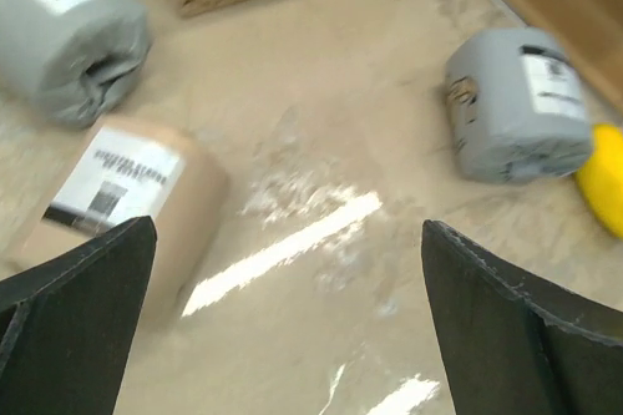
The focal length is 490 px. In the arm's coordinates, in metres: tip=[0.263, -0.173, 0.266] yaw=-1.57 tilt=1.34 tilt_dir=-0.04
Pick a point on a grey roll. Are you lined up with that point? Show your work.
Grey roll: pixel (51, 25)
Where the gripper would land if lowered vertically: (237, 339)
Gap right in the image ≈ -0.146 m
Gap up in the image ≈ 0.185 m
Image right, in the arm's axes = (cos(yaw), sin(yaw)) = (cos(-1.57), sin(-1.57)) = (0.001, -1.000)
Image up, in the arm's axes = (-sin(yaw), cos(yaw)) = (1.000, 0.001)
Move = gap right × image right + gap up × image up = -0.146 × (0.001, -1.000) + 0.185 × (1.000, 0.001) = (0.185, 0.146) m
New position = tip + move = (0.263, -0.173) + (0.185, 0.146) = (0.448, -0.027) m
Length of the move = √(0.185² + 0.146²) = 0.236 m
Lined up (within 0.02 m)? 0.236 ≥ 0.02, so no
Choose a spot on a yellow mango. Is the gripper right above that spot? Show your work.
Yellow mango: pixel (619, 185)
Where the gripper would land if lowered vertically: (237, 339)
Gap right in the image ≈ 0.338 m
Gap up in the image ≈ 0.133 m
Image right, in the arm's axes = (cos(yaw), sin(yaw)) = (cos(-1.57), sin(-1.57)) = (0.001, -1.000)
Image up, in the arm's axes = (-sin(yaw), cos(yaw)) = (1.000, 0.001)
Move = gap right × image right + gap up × image up = 0.338 × (0.001, -1.000) + 0.133 × (1.000, 0.001) = (0.133, -0.338) m
New position = tip + move = (0.263, -0.173) + (0.133, -0.338) = (0.396, -0.511) m
Length of the move = √(0.133² + (-0.338)²) = 0.363 m
Lined up (within 0.02 m)? 0.363 ≥ 0.02, so no
